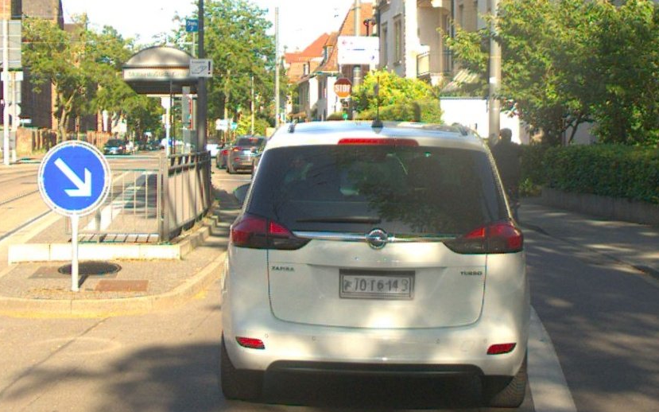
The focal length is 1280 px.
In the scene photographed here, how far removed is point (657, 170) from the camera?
71.0 feet

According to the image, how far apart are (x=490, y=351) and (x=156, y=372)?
257cm

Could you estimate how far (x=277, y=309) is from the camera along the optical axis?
6983 mm

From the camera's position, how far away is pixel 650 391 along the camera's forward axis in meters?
8.25

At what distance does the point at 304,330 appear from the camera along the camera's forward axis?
22.7ft

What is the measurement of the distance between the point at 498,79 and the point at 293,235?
82.6 feet

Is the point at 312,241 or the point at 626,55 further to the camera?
the point at 626,55

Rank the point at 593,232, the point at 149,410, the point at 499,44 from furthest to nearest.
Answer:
1. the point at 499,44
2. the point at 593,232
3. the point at 149,410

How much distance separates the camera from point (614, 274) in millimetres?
15178

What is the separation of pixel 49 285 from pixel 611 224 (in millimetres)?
12504

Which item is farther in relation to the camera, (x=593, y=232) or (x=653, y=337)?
(x=593, y=232)

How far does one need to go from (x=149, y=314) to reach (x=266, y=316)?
176 inches

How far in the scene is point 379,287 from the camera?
6917mm

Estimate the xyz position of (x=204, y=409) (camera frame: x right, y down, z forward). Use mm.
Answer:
(-712, 1104, 7387)

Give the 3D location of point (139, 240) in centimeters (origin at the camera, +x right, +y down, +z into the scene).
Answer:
(-223, 39, 1509)

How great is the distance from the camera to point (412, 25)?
6380 cm

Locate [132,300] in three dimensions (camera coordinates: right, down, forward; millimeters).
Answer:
(-1735, 789, 11314)

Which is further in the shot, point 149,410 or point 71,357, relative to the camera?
point 71,357

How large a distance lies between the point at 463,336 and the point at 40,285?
20.4 feet

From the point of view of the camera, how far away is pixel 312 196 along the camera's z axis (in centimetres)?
702

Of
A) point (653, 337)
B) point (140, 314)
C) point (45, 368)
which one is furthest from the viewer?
point (140, 314)

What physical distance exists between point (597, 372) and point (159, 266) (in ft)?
20.6

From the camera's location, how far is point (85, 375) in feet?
27.2
